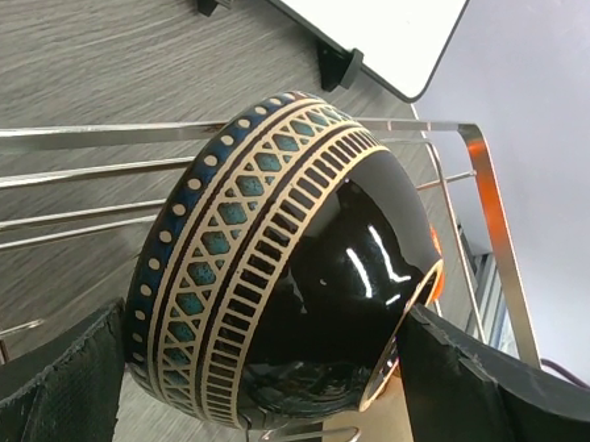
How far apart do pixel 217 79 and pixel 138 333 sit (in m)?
0.231

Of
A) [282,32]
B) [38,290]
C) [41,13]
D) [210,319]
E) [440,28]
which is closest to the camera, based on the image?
[210,319]

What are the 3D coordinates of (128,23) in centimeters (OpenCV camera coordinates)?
(-8.8, -10.4, 27.5)

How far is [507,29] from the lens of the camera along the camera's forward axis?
60.1 cm

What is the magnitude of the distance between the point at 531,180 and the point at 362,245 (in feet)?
2.026

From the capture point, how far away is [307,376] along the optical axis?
90 mm

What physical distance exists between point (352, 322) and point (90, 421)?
99 mm

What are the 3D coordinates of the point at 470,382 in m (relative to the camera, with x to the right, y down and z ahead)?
(0.032, 0.029, 0.093)

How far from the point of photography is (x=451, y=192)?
0.712 metres

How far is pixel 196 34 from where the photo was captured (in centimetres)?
31.9

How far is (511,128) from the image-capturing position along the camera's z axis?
65.0cm

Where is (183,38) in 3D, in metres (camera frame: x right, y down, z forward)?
(-0.066, -0.107, 0.308)

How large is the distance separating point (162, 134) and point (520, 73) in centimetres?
49.8

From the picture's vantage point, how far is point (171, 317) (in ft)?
0.403

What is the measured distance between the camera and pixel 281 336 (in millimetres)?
121

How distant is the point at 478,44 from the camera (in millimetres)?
621

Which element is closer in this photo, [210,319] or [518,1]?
[210,319]

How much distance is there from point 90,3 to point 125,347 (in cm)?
19.7

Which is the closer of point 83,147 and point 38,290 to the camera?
point 38,290

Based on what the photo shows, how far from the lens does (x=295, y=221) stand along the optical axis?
11.9 cm

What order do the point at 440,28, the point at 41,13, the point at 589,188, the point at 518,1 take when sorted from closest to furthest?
the point at 41,13 < the point at 440,28 < the point at 518,1 < the point at 589,188

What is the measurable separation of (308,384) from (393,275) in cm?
5.0

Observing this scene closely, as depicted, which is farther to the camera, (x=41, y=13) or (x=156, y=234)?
(x=41, y=13)
